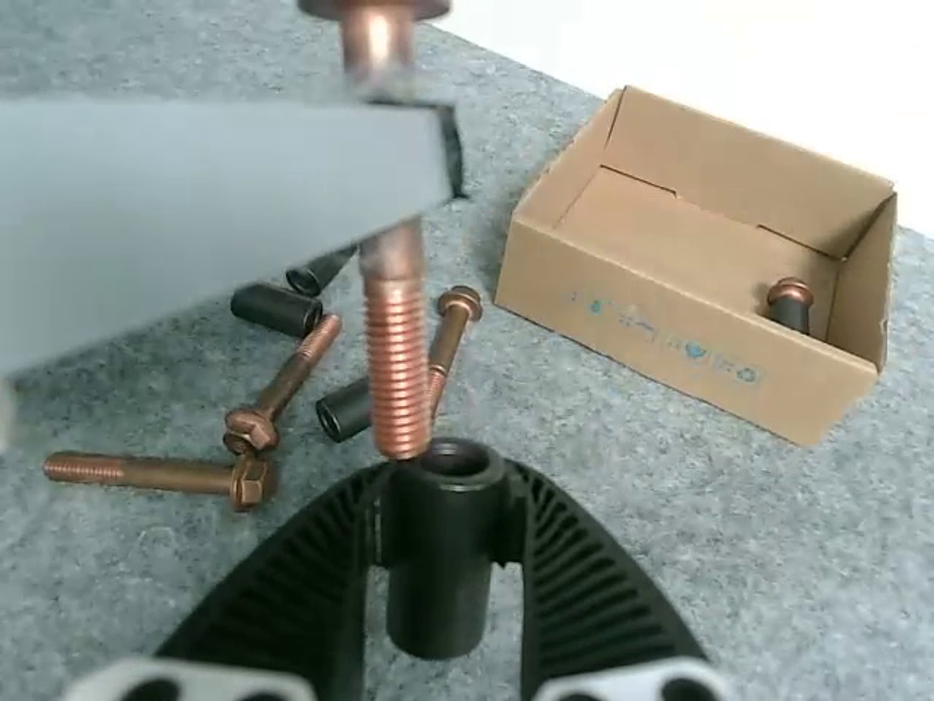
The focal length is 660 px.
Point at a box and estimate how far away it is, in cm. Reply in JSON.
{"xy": [672, 343], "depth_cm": 27.7}
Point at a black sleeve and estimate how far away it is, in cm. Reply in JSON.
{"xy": [438, 562], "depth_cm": 11.3}
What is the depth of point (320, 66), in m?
0.441
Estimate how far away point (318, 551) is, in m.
0.097
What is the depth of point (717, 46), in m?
0.414
